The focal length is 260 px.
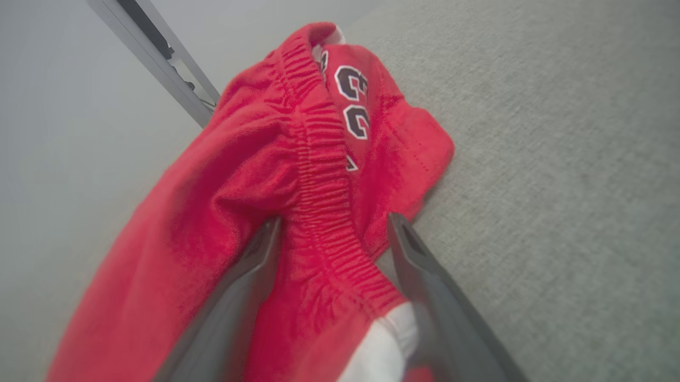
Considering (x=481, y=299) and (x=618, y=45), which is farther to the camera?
(x=618, y=45)

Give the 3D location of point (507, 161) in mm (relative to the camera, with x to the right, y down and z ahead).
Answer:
(75, -19, 116)

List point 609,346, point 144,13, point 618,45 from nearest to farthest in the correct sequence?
1. point 609,346
2. point 618,45
3. point 144,13

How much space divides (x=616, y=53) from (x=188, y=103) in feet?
1.920

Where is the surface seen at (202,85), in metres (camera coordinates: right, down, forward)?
(-0.263, -0.228, 0.494)

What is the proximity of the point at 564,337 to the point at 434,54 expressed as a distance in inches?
7.11

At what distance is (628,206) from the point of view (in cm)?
9.3

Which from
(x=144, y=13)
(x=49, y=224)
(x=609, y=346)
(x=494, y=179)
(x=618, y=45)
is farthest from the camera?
(x=49, y=224)

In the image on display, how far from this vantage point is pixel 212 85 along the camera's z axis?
504 millimetres

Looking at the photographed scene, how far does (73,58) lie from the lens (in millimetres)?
365

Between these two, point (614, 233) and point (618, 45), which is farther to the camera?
point (618, 45)

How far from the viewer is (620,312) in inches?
3.09

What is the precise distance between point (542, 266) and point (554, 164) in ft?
0.155

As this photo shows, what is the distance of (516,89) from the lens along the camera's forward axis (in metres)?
0.138

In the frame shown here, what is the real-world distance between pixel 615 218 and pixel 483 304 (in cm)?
6.1

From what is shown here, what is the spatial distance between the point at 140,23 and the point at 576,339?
599 mm

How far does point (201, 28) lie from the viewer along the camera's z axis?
0.441m

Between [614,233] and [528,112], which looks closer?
[614,233]

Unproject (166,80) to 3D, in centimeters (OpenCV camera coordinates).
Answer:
(-31.0, -22.2, 45.6)

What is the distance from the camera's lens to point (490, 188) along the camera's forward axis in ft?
0.365

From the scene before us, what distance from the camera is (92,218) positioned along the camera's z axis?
0.491 meters

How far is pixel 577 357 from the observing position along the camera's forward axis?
0.249ft
